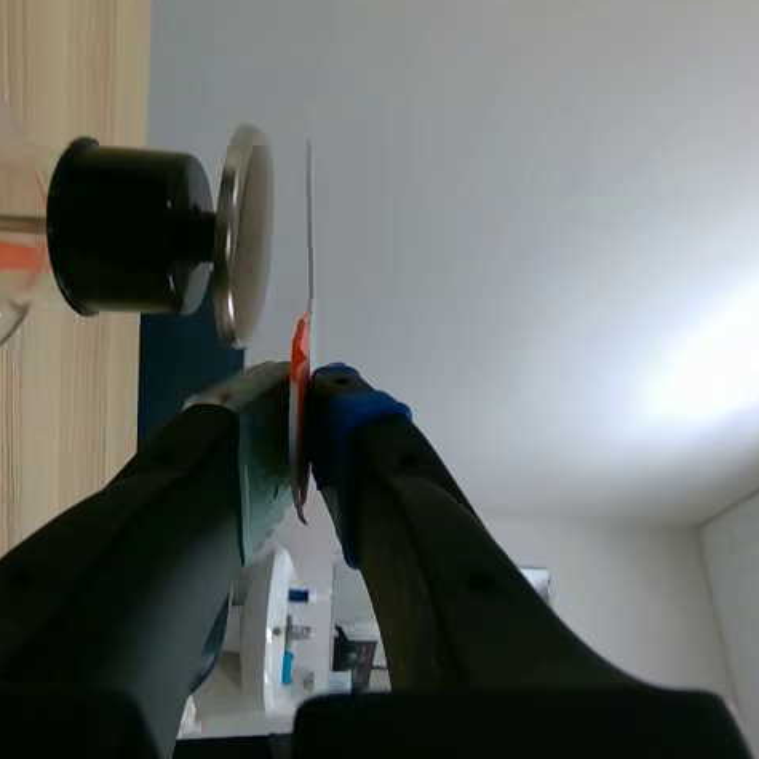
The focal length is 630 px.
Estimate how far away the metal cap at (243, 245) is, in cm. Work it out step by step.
Physical size ≈ 4.5 cm
Edges: (239, 346), (248, 125)
Apparent size = √((248 − 239)² + (346 − 125)²) = 221 px
Distance from the camera = focal length × physical size / apparent size = 630 × 4.5 / 221 = 12.8 cm
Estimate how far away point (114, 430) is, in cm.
48.9
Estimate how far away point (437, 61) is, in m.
0.988
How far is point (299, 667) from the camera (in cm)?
256.6
